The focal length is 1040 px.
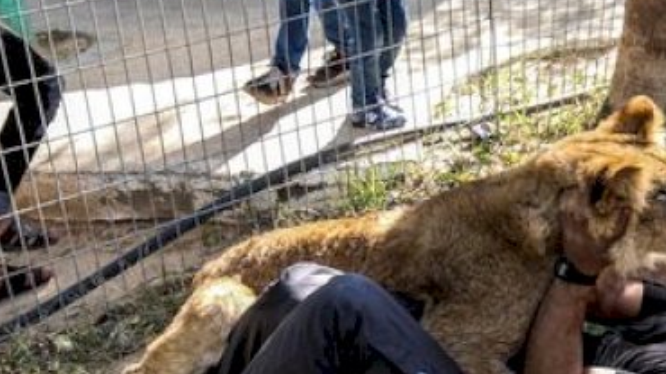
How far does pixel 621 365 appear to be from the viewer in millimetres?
3370

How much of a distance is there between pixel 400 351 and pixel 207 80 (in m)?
4.52

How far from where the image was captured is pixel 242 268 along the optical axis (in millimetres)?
3676

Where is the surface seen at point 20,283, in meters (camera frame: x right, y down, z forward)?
(-1.43, 0.44, 4.84)

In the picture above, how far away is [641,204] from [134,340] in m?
2.35

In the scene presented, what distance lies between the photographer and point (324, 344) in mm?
2939

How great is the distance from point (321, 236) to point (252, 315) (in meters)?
0.47

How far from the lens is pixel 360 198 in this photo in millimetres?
5067

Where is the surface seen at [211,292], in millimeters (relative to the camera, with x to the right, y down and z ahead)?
(-403, 349, 3501)

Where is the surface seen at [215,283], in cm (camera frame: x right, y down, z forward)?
(-40, 33, 360)

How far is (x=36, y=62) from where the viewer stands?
453cm

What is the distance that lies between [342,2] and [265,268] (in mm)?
2314

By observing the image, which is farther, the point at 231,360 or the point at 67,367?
the point at 67,367

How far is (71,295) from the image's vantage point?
15.0ft

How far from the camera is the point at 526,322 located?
317cm

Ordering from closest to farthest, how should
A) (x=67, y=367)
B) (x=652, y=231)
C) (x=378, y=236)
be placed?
1. (x=652, y=231)
2. (x=378, y=236)
3. (x=67, y=367)

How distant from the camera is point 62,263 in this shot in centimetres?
504

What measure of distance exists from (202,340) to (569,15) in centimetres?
533

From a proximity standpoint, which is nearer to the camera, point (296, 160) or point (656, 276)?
point (656, 276)

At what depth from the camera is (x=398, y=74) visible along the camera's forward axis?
6.87m

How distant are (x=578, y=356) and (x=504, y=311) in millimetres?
260

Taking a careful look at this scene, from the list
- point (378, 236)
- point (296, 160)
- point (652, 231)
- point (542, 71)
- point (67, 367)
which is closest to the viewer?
point (652, 231)

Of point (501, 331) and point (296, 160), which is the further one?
point (296, 160)
